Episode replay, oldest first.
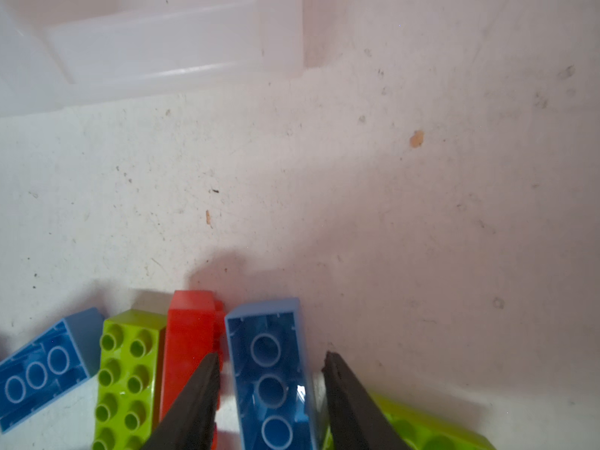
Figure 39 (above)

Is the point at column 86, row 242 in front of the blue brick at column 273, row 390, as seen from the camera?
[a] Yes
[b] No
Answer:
b
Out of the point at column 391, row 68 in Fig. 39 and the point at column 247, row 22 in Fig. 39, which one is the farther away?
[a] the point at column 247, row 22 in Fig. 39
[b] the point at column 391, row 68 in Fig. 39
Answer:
b
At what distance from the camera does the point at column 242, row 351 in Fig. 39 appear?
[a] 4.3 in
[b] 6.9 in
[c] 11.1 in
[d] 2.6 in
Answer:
a
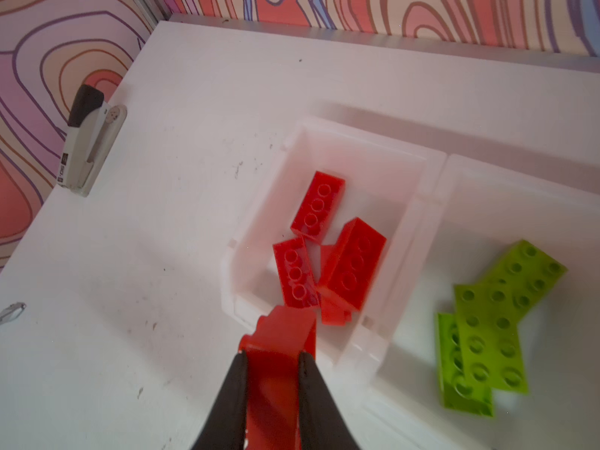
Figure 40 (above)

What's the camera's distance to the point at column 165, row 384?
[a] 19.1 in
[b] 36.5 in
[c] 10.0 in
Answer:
c
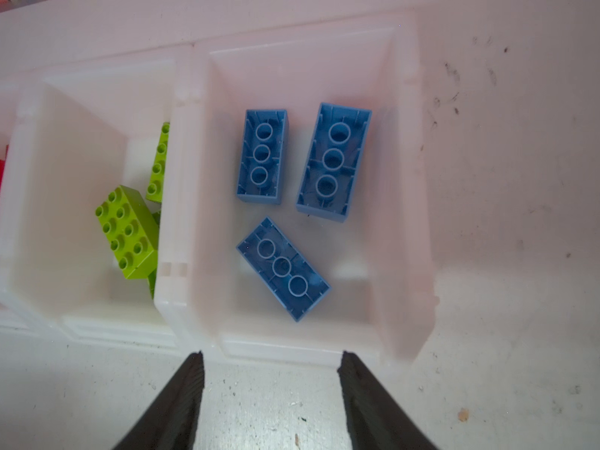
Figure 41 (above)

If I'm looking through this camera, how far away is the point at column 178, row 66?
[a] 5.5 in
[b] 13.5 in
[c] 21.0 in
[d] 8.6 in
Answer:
a
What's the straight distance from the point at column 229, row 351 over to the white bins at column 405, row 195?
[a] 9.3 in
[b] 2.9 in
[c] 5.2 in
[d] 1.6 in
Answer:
c
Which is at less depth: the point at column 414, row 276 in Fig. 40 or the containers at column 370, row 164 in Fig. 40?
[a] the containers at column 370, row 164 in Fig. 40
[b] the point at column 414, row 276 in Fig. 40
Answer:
b
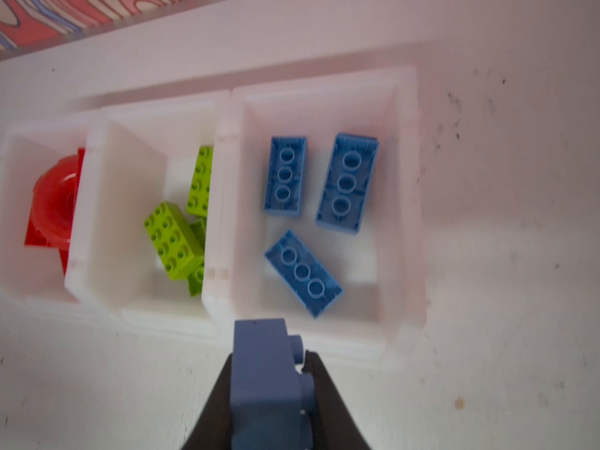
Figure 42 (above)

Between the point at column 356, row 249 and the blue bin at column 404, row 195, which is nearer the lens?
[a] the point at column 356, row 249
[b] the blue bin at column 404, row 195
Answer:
b
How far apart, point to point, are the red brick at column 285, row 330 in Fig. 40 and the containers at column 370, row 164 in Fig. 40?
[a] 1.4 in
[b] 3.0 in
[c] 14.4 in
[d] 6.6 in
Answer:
d
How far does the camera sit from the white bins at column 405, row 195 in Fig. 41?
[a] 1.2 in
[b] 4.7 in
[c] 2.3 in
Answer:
b
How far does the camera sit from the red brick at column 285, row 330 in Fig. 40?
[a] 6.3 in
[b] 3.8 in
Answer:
b
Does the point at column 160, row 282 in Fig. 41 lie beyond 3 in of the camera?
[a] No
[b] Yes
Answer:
b
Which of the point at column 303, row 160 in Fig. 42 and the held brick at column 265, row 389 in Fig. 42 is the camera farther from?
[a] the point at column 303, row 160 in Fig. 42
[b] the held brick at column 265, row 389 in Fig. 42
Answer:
a
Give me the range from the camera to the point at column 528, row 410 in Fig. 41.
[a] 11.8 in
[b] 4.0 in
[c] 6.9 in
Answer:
c
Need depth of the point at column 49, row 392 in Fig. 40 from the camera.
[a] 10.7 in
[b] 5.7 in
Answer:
a
